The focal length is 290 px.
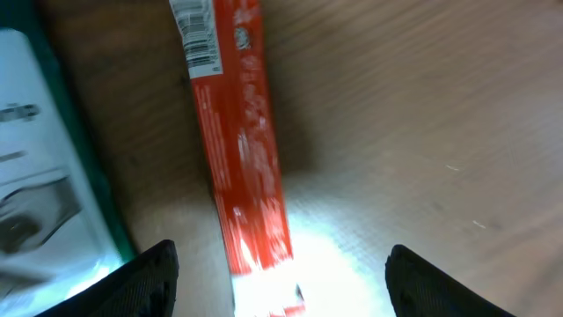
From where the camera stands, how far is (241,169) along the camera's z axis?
115mm

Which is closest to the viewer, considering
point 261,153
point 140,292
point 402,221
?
point 140,292

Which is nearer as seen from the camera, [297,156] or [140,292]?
[140,292]

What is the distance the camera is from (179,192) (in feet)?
0.405

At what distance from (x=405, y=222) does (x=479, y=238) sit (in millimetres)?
47

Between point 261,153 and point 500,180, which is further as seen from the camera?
point 500,180

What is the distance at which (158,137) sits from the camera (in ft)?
0.389

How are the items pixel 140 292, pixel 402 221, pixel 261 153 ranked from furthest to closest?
pixel 402 221 > pixel 261 153 > pixel 140 292

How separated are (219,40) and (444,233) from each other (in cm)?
14.4

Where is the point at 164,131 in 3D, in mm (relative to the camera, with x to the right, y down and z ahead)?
(-49, -11, 119)

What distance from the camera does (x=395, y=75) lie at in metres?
0.131

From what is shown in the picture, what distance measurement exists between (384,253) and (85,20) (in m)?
0.167

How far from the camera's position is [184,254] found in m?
0.128

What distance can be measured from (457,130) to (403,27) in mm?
57

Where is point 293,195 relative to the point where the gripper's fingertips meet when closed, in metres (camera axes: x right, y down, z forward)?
(0.005, -0.017, 0.037)

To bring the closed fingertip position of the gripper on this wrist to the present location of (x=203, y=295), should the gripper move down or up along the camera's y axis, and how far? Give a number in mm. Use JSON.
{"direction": "down", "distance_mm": 30}

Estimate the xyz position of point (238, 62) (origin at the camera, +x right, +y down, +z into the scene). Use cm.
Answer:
(-1.7, -3.6, 10.9)

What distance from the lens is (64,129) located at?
0.103 meters

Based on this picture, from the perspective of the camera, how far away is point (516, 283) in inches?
6.46

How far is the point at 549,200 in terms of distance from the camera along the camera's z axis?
0.158 m

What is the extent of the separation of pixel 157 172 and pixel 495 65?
0.547ft

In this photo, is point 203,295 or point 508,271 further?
point 508,271

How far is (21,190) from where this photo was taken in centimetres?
10.0

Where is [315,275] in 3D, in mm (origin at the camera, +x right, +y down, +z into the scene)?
(16, 57, 141)

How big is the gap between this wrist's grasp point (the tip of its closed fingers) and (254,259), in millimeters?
32

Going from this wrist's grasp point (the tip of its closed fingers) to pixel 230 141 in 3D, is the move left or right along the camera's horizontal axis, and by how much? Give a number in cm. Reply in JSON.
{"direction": "left", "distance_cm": 2.0}
